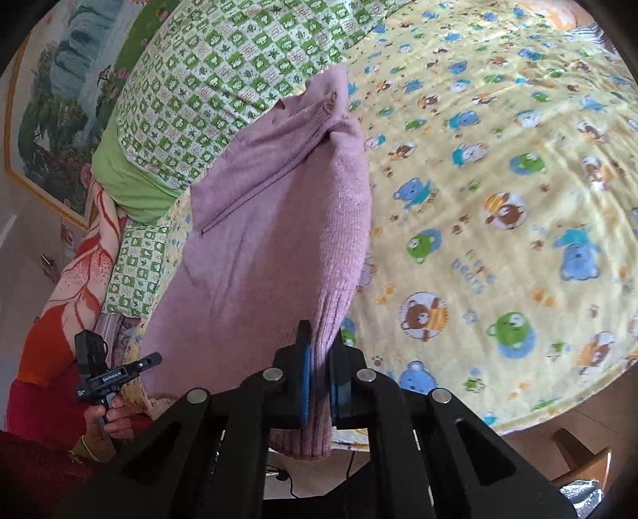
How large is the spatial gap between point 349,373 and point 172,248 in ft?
2.402

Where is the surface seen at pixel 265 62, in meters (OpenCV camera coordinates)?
(-0.124, -0.484, 0.435)

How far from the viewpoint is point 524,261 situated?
108mm

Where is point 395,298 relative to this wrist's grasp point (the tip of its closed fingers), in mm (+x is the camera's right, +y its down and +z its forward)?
(54, -12, 33)

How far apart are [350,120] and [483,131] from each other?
0.614 ft

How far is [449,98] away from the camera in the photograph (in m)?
0.208

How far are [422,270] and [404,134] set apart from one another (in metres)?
0.167

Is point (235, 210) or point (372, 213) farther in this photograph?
point (235, 210)

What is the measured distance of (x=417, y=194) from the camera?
187mm

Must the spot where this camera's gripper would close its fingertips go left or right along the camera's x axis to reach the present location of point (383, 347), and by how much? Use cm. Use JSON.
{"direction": "right", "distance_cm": 4.4}

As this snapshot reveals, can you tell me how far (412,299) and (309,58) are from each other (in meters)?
0.597

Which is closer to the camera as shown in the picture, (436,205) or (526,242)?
(526,242)

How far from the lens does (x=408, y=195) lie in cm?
19.3

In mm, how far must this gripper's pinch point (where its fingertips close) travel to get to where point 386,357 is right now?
56

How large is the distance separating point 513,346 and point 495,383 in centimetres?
2.3

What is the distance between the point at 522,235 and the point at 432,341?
3.54 inches

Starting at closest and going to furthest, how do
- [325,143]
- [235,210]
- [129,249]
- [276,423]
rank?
[276,423] < [325,143] < [235,210] < [129,249]

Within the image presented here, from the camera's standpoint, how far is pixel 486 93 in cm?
17.4

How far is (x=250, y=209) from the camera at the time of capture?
1.299ft

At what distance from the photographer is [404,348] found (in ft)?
0.473

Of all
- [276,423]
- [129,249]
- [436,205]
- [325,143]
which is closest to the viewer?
[276,423]

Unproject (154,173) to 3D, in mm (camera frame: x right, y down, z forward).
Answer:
(-528, -291, 630)

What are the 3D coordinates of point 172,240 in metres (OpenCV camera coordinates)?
(-0.450, -0.071, 0.671)

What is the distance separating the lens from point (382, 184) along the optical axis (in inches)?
8.64

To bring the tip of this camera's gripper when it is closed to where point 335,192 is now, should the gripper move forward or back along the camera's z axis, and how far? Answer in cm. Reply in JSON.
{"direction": "forward", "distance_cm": 6.6}

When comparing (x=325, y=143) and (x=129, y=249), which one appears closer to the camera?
(x=325, y=143)

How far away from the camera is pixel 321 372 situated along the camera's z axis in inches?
3.79
